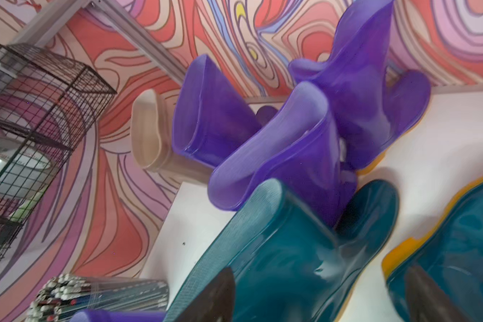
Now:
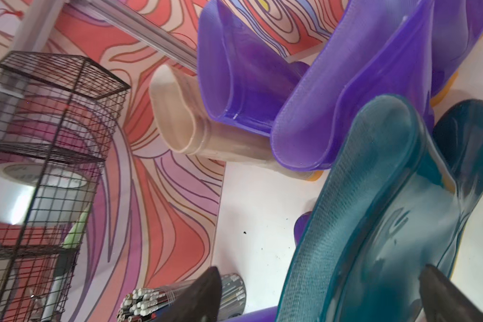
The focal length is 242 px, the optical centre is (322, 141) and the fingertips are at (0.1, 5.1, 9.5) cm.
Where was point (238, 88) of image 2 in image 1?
[200, 133]
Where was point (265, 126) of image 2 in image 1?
[215, 163]
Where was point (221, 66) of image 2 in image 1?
[193, 112]
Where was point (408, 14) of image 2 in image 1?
[309, 130]
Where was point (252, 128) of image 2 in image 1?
[205, 162]
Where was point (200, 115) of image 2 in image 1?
[167, 142]
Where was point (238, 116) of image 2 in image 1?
[196, 152]
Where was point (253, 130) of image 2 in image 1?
[206, 164]
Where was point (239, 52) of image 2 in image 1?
[211, 103]
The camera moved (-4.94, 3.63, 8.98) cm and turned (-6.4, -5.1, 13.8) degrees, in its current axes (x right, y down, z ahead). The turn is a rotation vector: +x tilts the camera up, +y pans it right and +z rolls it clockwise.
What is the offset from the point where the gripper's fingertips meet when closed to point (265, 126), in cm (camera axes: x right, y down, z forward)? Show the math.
Match in image 1: (215, 163)
Lens distortion: small, but non-square pixels can throw off triangulation
Estimated depth ~ 26.9 cm
Right of the camera = (x - centre x) * depth / focal length = (265 - 322) * 26.9 / 242 = -6.3 cm
Down from the camera = (y - centre y) * depth / focal length = (126 - 141) * 26.9 / 242 = -1.7 cm
From the fingertips = (right, down, depth) - fingertips = (-6.3, -1.7, 26.9) - (0.1, 5.1, 9.5) = (-6.4, -6.8, 17.4) cm
Between the fingers? no
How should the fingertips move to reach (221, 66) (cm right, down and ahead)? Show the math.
Match in image 1: (193, 112)
Lens distortion: small, but non-square pixels can throw off triangulation
Estimated depth ~ 24.0 cm
Right of the camera ~ -10.1 cm
Down from the camera ~ -7.0 cm
From the fingertips = (right, down, depth) - fingertips = (-10.1, -7.0, 24.0) - (0.1, 5.1, 9.5) = (-10.2, -12.1, 14.5) cm
Between the fingers? no
